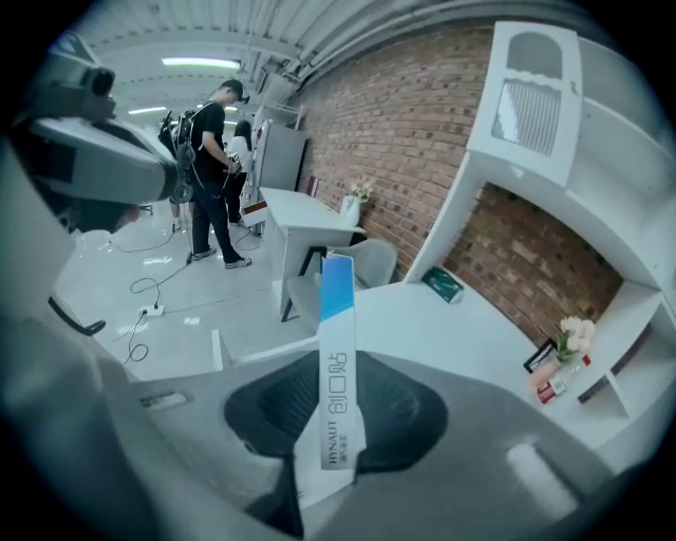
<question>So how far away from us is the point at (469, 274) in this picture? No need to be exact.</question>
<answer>Maybe 63 centimeters.</answer>
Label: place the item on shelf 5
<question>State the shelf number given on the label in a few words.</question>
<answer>Shelf 5</answer>
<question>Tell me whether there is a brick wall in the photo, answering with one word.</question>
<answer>Yes</answer>
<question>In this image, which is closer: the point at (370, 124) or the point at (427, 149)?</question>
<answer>The point at (427, 149) is nearer.</answer>
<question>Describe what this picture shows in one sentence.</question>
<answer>A gripper holds a slim white and blue box in a room with white furniture, a brick wall, flowers and people standing in the background.</answer>
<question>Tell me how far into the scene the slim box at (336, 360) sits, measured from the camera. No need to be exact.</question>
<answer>The slim box at (336, 360) sits about 9 centimeters away.</answer>
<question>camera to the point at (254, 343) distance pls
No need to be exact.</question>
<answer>Looks like 100 centimeters.</answer>
